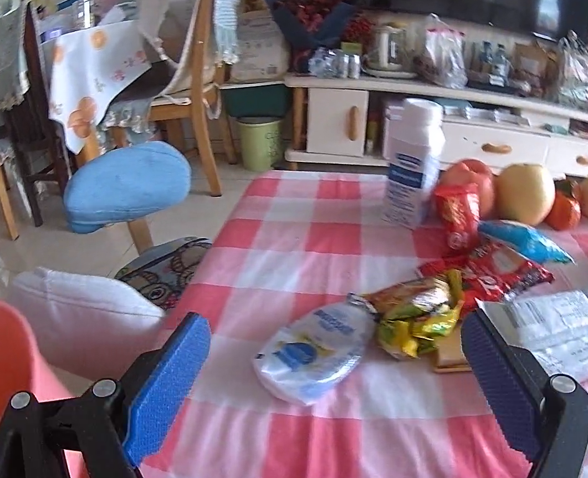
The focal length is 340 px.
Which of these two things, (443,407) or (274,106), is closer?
(443,407)

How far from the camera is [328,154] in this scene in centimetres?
143.7

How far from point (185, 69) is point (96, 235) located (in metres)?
0.732

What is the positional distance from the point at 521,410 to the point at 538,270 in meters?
0.237

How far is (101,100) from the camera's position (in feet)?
3.372

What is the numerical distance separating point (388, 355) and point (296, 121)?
1.321m

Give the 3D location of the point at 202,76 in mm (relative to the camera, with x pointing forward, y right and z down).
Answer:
(1142, -360, -597)

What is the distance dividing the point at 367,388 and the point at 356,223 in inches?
8.08

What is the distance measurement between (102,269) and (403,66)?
142.0 cm

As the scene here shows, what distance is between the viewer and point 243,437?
18.1cm

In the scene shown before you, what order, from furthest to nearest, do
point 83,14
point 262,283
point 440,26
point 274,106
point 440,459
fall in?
point 274,106 → point 440,26 → point 83,14 → point 262,283 → point 440,459

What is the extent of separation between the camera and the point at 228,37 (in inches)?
45.74

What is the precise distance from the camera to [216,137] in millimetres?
1669

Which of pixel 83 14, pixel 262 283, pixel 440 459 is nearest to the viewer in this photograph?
pixel 440 459

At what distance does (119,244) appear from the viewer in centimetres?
116.5

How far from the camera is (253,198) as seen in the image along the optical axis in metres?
0.432

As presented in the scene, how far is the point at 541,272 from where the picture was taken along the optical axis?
9.33 inches

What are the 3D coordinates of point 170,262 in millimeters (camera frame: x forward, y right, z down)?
(637, -241, 46)

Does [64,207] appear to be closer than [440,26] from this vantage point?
Yes

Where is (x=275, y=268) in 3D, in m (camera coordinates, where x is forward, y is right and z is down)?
(0.316, -0.017, 0.027)

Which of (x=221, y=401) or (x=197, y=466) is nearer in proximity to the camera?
(x=197, y=466)

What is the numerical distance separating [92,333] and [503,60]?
1752 millimetres

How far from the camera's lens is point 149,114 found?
3.927ft
